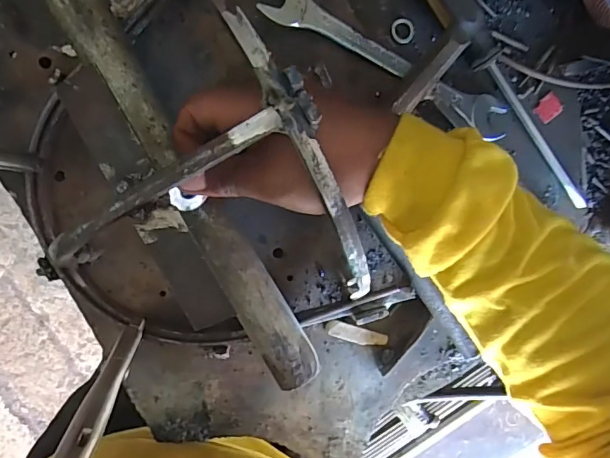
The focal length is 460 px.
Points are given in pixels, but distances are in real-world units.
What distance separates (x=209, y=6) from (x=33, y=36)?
0.121 m

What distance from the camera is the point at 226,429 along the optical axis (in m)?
0.341

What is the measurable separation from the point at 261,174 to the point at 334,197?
43mm

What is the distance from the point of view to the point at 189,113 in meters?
0.253

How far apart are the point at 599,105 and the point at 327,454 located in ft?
1.192

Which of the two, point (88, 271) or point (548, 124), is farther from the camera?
point (548, 124)

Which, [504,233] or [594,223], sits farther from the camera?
[594,223]

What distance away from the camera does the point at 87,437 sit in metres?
0.224

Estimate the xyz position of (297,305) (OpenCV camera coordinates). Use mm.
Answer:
(-5, 57, 344)

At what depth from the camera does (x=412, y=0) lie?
36.6 centimetres

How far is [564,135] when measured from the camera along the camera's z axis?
38.1cm

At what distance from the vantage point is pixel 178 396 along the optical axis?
33.7 centimetres

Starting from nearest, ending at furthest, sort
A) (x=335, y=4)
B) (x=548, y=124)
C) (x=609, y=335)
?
(x=609, y=335)
(x=335, y=4)
(x=548, y=124)

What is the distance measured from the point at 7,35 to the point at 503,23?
368 millimetres

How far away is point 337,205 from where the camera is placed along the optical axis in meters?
0.230

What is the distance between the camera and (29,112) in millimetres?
319

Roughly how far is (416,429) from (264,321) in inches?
18.06

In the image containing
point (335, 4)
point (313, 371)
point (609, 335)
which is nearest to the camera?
point (609, 335)

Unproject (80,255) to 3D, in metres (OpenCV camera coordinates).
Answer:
(-0.152, 0.018, 0.312)

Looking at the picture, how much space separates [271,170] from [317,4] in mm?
169

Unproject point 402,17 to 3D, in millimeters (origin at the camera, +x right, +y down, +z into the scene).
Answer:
(76, -167, 364)

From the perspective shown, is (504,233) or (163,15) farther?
(163,15)

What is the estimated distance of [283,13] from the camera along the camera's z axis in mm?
320
